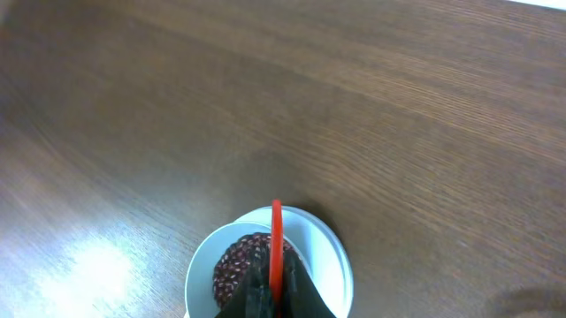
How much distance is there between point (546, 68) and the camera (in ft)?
0.899

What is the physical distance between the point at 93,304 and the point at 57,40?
49.0 centimetres

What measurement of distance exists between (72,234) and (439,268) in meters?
0.494

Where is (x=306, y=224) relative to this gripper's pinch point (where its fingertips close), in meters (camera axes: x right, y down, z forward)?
(0.025, 0.030, 0.185)

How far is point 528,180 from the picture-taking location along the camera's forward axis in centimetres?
26.0

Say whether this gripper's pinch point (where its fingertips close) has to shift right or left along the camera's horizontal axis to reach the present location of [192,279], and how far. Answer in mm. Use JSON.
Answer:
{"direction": "left", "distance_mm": 80}

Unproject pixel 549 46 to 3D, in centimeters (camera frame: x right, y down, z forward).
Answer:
(26.2, -10.9, 27.7)

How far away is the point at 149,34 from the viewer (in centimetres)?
46.7

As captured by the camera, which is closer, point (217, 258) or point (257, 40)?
point (217, 258)

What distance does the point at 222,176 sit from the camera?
36.7 cm

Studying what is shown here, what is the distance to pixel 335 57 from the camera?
34.9 cm

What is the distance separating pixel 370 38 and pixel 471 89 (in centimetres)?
12.5

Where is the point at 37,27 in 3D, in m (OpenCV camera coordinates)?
(-0.495, -0.266, 0.579)

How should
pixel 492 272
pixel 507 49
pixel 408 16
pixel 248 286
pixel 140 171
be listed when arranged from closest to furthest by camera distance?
pixel 248 286, pixel 492 272, pixel 507 49, pixel 408 16, pixel 140 171

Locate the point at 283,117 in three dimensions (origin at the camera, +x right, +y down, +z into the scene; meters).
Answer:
(0.004, -0.051, 0.356)

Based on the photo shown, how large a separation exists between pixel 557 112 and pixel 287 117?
10.37 inches

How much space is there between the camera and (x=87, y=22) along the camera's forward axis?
528 mm

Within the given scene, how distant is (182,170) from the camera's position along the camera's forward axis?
1.278 feet

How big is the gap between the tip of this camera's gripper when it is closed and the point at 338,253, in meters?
0.193

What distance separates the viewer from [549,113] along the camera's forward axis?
0.266 metres

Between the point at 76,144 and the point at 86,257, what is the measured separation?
0.185 meters

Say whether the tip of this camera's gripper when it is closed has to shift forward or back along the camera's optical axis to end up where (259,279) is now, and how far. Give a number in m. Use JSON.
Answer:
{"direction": "back", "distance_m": 0.024}

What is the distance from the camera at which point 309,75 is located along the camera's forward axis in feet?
1.166

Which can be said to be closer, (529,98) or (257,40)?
(529,98)

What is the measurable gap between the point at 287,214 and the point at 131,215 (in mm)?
248

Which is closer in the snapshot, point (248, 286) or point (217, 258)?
point (248, 286)

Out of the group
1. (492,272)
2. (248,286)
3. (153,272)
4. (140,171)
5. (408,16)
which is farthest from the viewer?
(140,171)
